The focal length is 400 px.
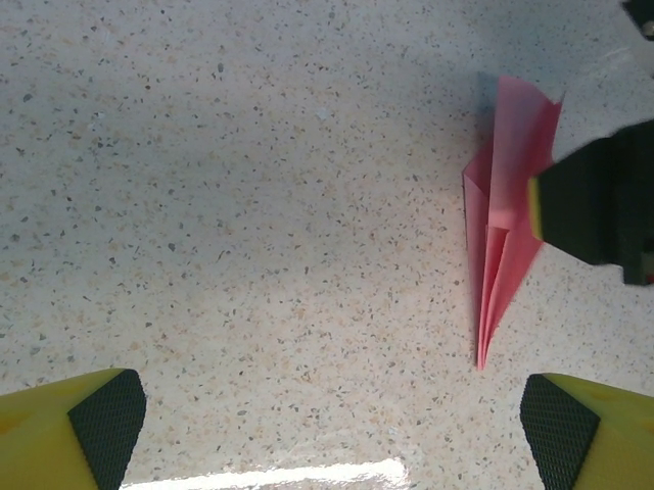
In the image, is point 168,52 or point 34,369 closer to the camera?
point 34,369

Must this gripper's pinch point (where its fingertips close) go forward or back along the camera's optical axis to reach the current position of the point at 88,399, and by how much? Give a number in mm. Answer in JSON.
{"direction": "back", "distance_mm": 20}

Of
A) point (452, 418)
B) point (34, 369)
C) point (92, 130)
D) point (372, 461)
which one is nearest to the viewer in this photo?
point (34, 369)

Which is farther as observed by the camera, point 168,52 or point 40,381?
point 168,52

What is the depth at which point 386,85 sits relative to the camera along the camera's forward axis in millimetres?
264

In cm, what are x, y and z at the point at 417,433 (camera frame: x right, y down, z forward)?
(5.5, 11.4, 23.9)

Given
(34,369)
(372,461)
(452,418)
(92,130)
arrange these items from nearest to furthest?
(34,369) < (92,130) < (372,461) < (452,418)

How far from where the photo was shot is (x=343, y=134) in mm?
248

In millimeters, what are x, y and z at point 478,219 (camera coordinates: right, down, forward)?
(104, -17, 273)

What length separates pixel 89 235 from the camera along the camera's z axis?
19.1 centimetres

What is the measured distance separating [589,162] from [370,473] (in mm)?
199

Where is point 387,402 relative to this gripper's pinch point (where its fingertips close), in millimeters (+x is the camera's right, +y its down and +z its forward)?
(35, 60, 142)

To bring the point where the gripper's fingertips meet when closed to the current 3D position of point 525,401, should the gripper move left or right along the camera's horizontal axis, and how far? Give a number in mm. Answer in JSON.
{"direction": "right", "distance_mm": 44}

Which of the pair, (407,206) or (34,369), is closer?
(34,369)

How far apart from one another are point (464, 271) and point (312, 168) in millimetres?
123

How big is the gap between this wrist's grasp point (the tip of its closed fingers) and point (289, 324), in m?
0.129

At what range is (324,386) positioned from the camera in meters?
0.222

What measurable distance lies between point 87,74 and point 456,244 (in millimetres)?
236

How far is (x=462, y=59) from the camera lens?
291 mm

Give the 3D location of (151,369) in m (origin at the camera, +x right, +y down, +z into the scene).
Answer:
(-0.085, 0.061, 0.193)

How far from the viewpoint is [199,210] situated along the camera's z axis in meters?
0.211

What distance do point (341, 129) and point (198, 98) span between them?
0.281ft

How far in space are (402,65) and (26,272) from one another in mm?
249

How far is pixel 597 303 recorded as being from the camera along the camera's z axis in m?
0.308

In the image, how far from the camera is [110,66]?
20.4 cm

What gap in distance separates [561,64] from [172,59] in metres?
0.308

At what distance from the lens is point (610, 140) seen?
180mm
